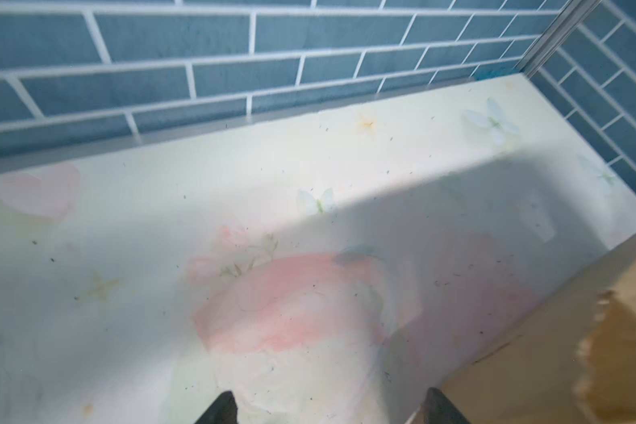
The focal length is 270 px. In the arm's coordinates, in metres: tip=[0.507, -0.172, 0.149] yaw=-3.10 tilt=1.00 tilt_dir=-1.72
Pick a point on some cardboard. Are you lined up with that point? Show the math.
Cardboard: pixel (578, 409)
Spot straight below the gripper: (276, 405)
Error right in the picture ≈ 0.078 m
Error up in the picture ≈ -0.003 m
Picture right, in the arm's axes = (cos(yaw), sin(yaw)) = (cos(-3.10), sin(-3.10)) = (-0.999, -0.042)
Picture up, in the arm's axes = (-sin(yaw), cos(yaw)) = (0.042, -0.999)
Move = error right · picture right + error up · picture up = 0.078 · (-0.999, -0.042) + (-0.003) · (0.042, -0.999) = (-0.078, 0.000) m
Target = tip + move = (0.507, -0.172) + (-0.078, 0.000) = (0.429, -0.172) m
Distance to move = √((-0.078)² + 0.000²) = 0.078 m
Lined up (within 0.02 m)? 0.078 ≥ 0.02, so no
